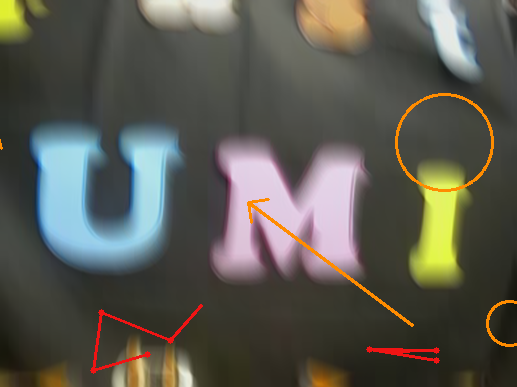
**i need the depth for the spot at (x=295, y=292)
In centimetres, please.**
Estimated at 91.6 centimeters.

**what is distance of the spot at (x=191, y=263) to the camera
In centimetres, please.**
Somewhere near 86.9 centimeters.

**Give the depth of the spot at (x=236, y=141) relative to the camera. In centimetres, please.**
It's about 92.0 centimeters away.

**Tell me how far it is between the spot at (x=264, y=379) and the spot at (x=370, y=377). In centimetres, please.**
approx 27.9 centimeters

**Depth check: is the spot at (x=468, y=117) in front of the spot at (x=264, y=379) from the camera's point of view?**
nope

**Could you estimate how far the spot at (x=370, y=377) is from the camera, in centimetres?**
Roughly 95.3 centimeters.

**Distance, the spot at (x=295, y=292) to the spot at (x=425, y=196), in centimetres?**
Best guess: 42.9 centimeters.

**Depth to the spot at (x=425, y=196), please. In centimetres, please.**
Close to 102.8 centimeters.

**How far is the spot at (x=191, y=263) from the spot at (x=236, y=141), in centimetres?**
31.2 centimeters

